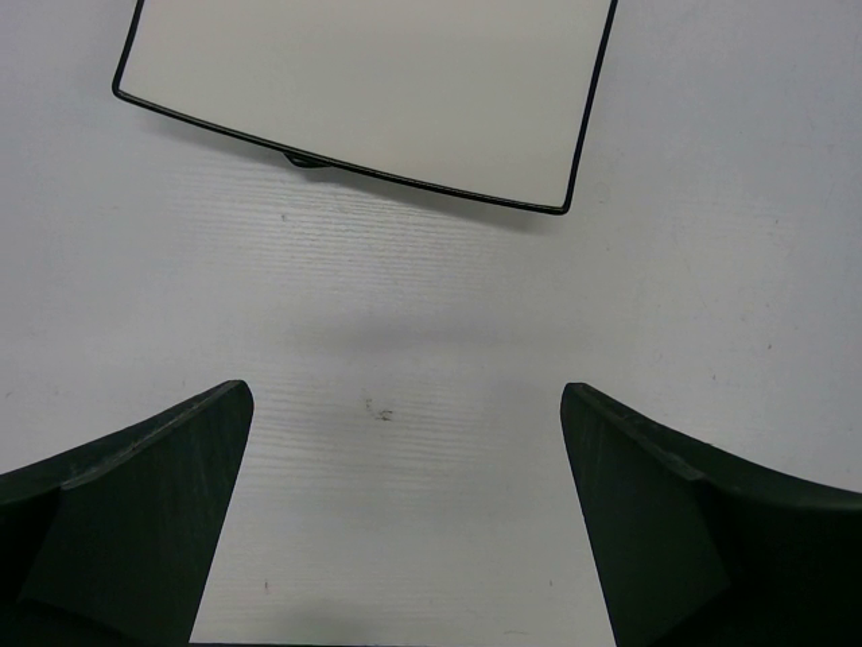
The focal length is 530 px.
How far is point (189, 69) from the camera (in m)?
0.232
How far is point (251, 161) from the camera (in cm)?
27.3
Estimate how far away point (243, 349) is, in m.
0.281
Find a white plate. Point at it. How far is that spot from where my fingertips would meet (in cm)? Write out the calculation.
Where the fingertips would meet: pixel (405, 392), depth ≈ 14.9 cm
White plate: pixel (462, 97), depth ≈ 24.6 cm
Ahead = object depth − fingertip depth = 24.6 − 14.9 = 9.7 cm
Right of the fingertips ≈ 2.3 cm
Down from the fingertips ≈ -12.7 cm
Total distance = √(ahead² + right² + down²) = √(9.7² + 2.3² + (-12.7)²) = 16.1 cm
